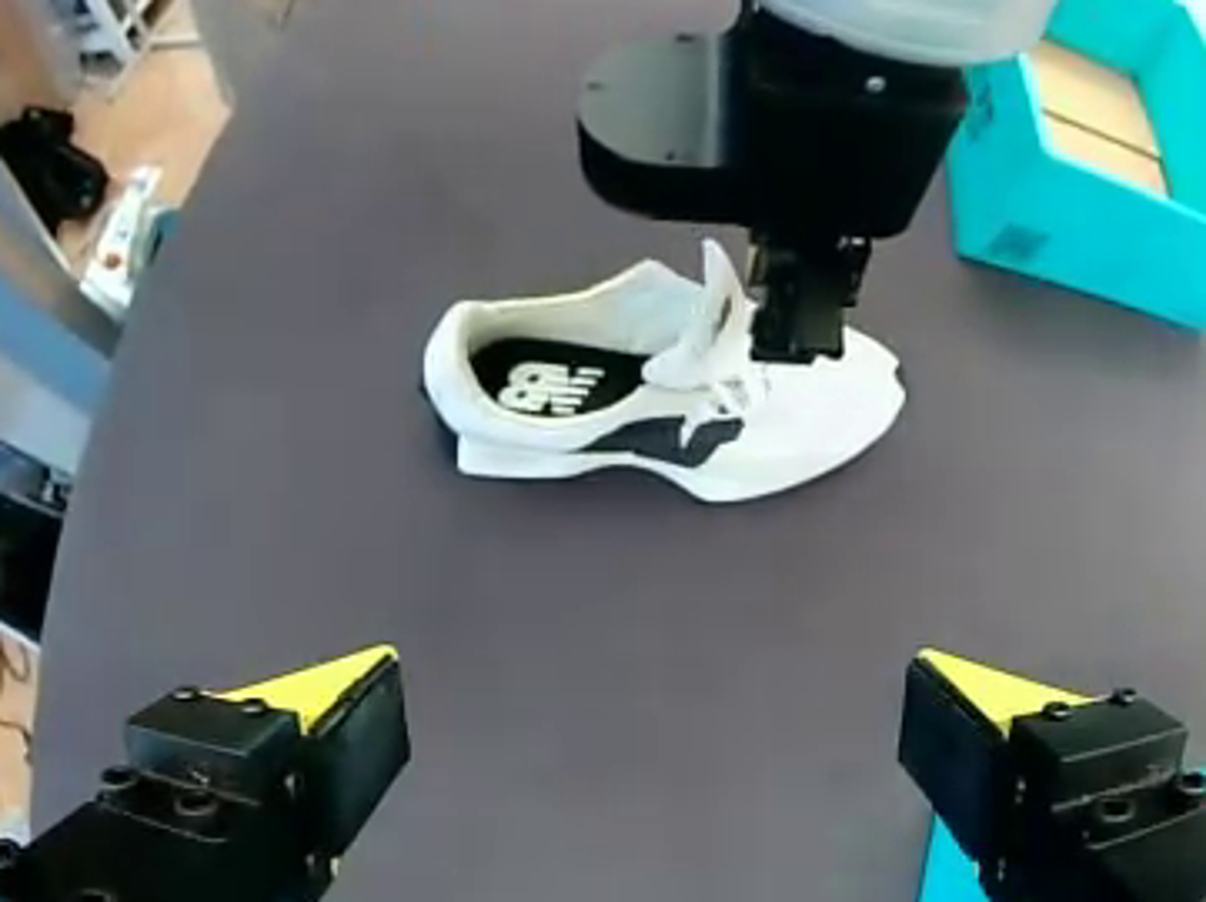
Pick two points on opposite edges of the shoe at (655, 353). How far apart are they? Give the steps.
Actual span ~ 14.2 cm
Edges: (634, 266), (690, 497)
Span in the image = sqrt((690 - 634)**2 + (497 - 266)**2) = 238 px
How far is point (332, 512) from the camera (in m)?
0.415
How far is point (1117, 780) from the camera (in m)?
0.061
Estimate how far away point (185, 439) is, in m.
0.418
